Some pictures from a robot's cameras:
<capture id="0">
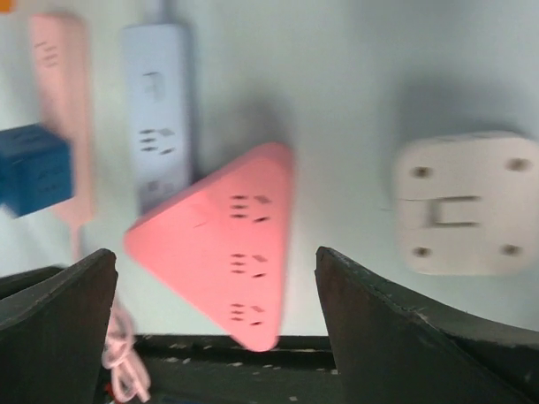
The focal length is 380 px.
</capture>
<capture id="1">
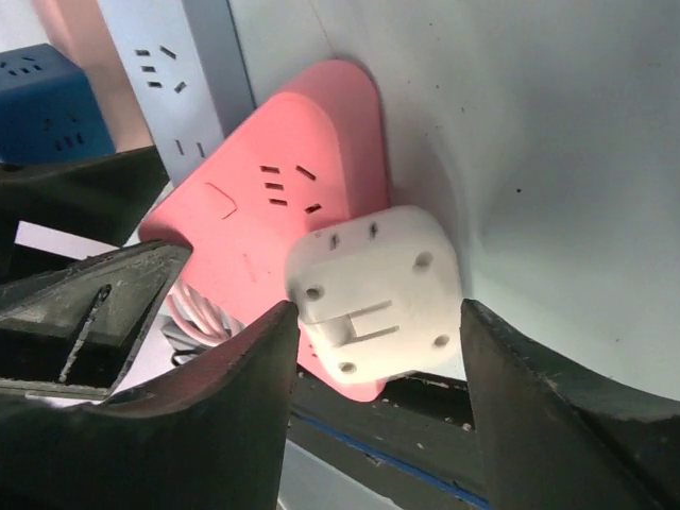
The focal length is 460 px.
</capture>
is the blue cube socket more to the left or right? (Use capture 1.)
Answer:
Left
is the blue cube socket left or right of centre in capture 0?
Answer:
Left
